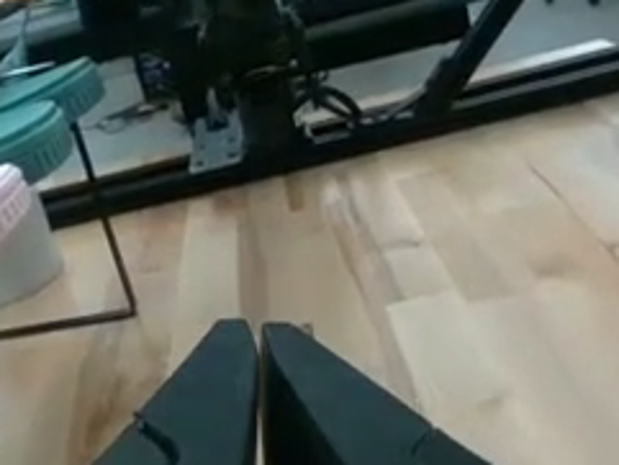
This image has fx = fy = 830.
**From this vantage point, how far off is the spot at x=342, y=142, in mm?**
646 mm

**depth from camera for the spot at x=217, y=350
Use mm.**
94 mm

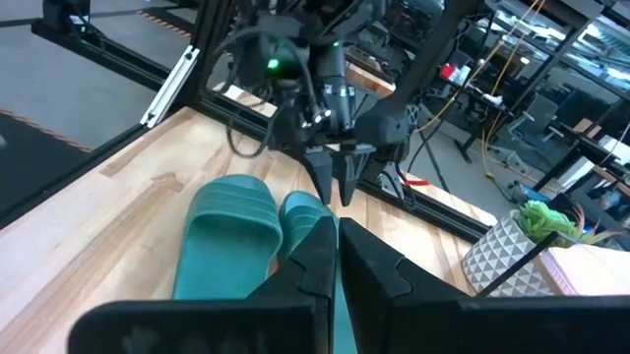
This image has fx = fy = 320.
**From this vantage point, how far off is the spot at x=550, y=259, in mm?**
326 mm

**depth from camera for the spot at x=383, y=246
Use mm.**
83 mm

